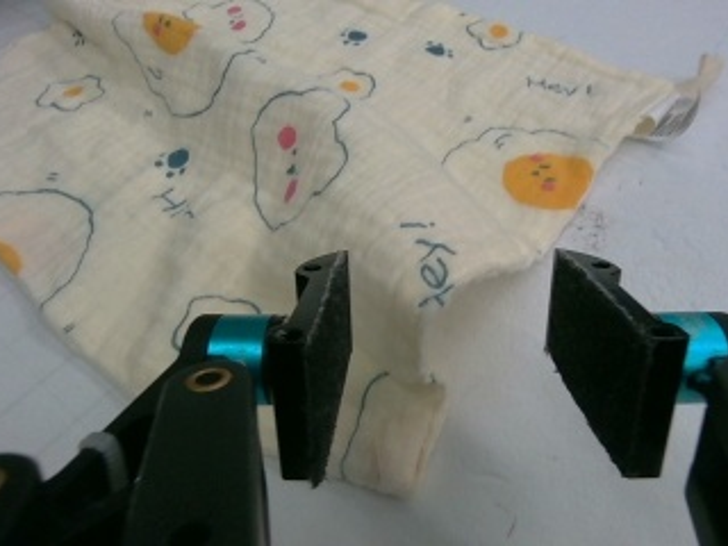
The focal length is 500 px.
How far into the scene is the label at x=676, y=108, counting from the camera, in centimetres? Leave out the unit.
22.1

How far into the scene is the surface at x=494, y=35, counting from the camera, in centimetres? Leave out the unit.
26.5

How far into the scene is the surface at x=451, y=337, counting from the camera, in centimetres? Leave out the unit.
15.7

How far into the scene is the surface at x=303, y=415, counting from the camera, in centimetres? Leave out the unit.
7.2

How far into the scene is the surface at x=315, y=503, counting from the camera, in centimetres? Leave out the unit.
13.0

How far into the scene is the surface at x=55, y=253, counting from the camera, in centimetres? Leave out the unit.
18.7

